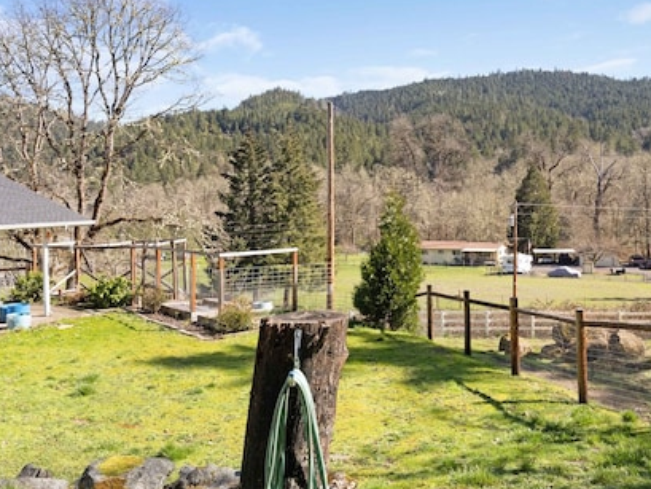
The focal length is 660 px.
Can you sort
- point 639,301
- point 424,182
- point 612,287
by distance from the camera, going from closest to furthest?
1. point 639,301
2. point 612,287
3. point 424,182

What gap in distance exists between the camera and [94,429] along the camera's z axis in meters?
7.81

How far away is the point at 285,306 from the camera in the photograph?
16.7 meters

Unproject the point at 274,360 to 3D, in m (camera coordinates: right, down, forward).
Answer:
(-0.27, 0.62, 3.55)

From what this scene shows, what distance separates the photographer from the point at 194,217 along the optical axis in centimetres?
2387

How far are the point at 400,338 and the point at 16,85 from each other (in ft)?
58.8

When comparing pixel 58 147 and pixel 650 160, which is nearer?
pixel 58 147

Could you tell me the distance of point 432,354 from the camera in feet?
39.7

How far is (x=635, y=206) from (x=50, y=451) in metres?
62.5

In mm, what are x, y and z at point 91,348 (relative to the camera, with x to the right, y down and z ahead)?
(-4472, 1973, 12587)

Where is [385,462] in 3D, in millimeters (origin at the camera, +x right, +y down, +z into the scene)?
(565, 2040, 6262)

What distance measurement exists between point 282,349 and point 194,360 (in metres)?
8.44

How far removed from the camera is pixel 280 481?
11.3 feet

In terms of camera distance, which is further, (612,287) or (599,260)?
(599,260)

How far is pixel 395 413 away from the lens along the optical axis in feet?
27.2

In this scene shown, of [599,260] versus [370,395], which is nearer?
[370,395]

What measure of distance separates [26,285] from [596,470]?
15.8m

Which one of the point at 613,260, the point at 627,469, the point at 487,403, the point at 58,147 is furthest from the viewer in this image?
the point at 613,260

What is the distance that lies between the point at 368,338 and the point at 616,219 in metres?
55.3

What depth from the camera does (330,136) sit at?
20.1m

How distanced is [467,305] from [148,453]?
23.8 feet

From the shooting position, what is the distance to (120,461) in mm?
4859

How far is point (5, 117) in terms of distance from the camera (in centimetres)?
2402
